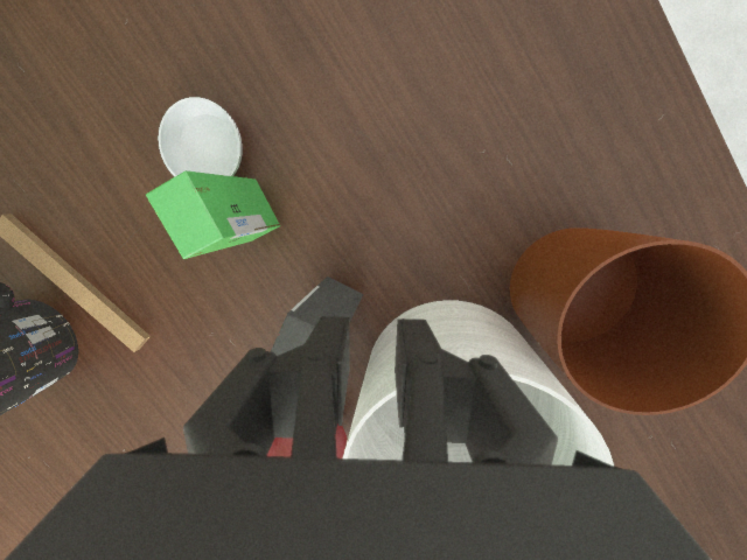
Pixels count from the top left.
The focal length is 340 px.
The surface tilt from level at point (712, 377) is 90 deg.
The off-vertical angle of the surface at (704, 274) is 0 deg.
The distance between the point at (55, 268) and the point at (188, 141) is 6.6 in.
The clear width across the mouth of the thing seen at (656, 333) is 3.4 in.
